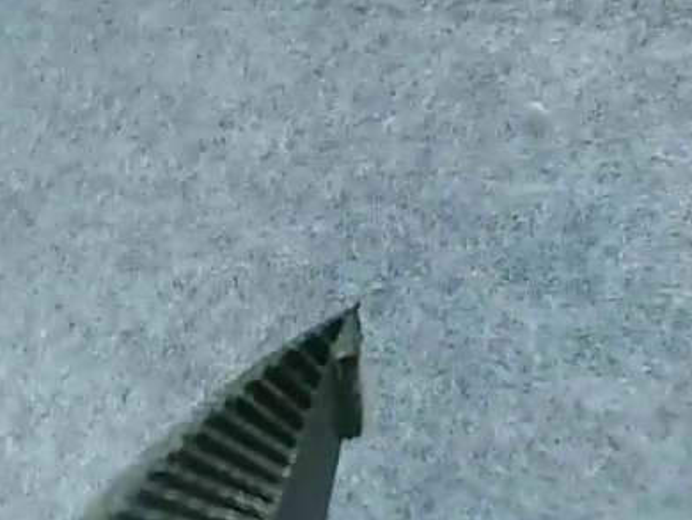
camera to pixel (217, 488) distance pls
Report lengths in metres.
Answer:
0.095 m.
Depth reading at pixel (22, 7)? Report lengths in metres.
Answer:
0.366 m.
How far is pixel (625, 329) from where the picture was taken? Report lengths in metres.
Answer:
0.194 m.
Who's farther from the camera here, pixel (543, 517) or pixel (293, 247)?
Answer:
Pixel (293, 247).
Quick one: pixel (602, 306) or pixel (86, 432), which is farther out from the camera?
Answer:
Pixel (86, 432).
Between pixel (602, 306) and pixel (217, 488), what's the distance? Report lengths in metres.
Answer:
0.130 m.
